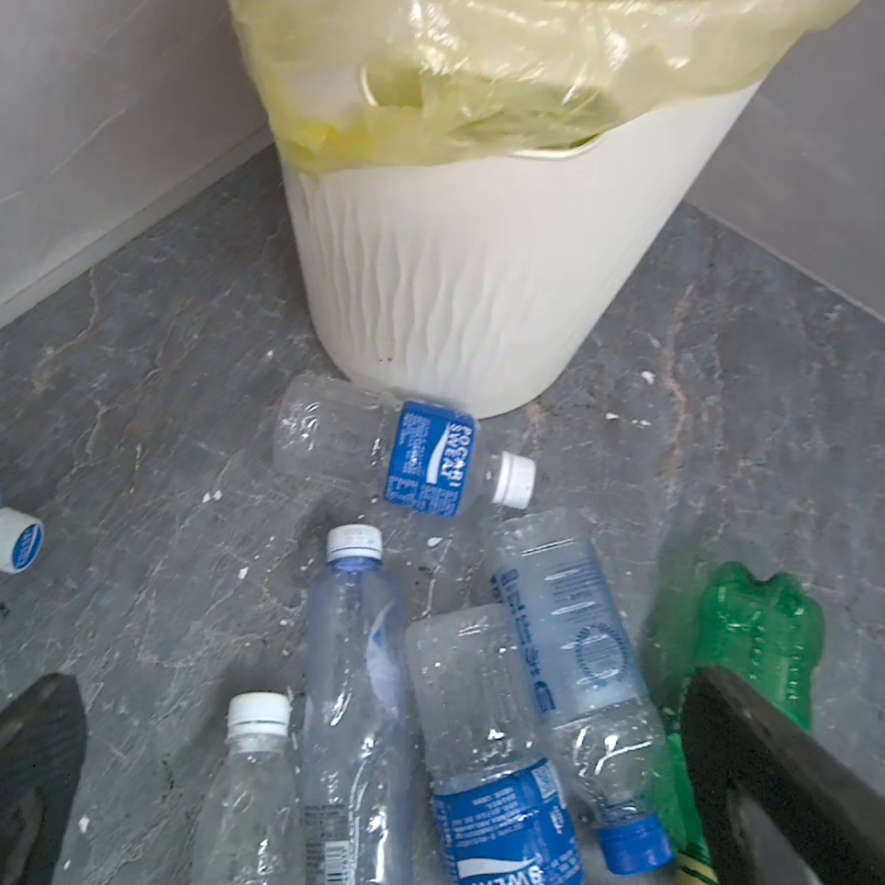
**Which way in the image would the blue-labelled bottle seen at (x=371, y=440) need to slide to cover the blue cap seen at (x=634, y=845), right or left?**
right

**If a laser dot intended for the green bottle seen at (x=750, y=627) fell on the blue-labelled bottle seen at (x=371, y=440), would the dot be off to the left or right of where it should be?**
left

**Drag the green bottle seen at (x=750, y=627) horizontally toward the nearest side edge of the frame. Which of its sides is at the back, left or right?**
left

**If this photo were flipped upside down, would the blue cap seen at (x=634, y=845) appear below the blue-labelled bottle seen at (x=371, y=440)?**
no

